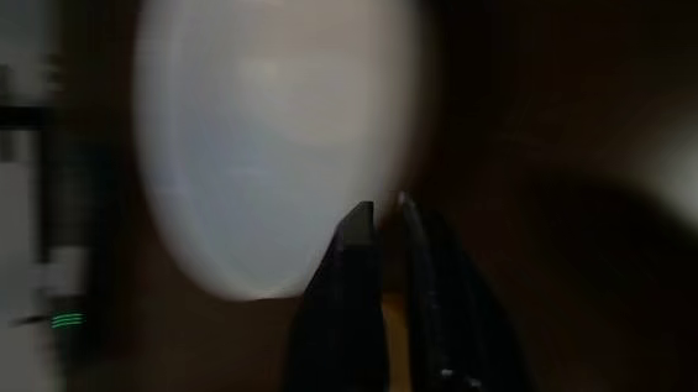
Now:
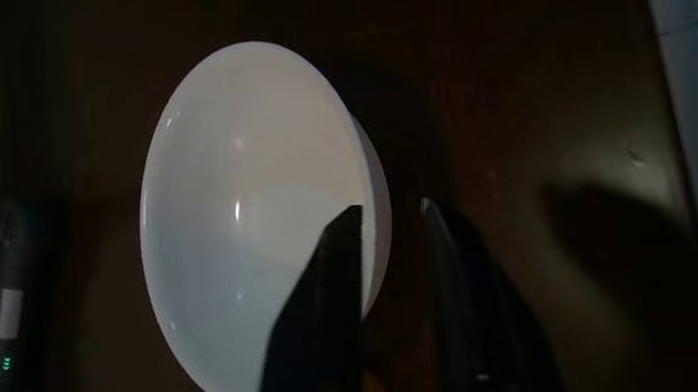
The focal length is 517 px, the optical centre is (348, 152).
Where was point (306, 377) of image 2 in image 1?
on the gripper
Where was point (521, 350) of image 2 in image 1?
on the gripper
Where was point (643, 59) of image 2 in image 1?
moved
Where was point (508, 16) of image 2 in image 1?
out of view
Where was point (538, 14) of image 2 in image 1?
out of view
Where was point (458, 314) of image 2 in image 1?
on the gripper
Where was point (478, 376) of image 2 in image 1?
on the gripper
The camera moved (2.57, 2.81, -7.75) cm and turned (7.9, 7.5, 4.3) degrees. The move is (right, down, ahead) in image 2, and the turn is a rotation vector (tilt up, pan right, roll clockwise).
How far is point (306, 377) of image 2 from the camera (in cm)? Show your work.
Same point in image 1: it moves with the camera, so can't triangulate
Depth by eye ≈ 6.6 cm
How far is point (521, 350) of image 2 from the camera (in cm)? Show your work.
Same point in image 1: it moves with the camera, so can't triangulate
Depth by eye ≈ 6.9 cm
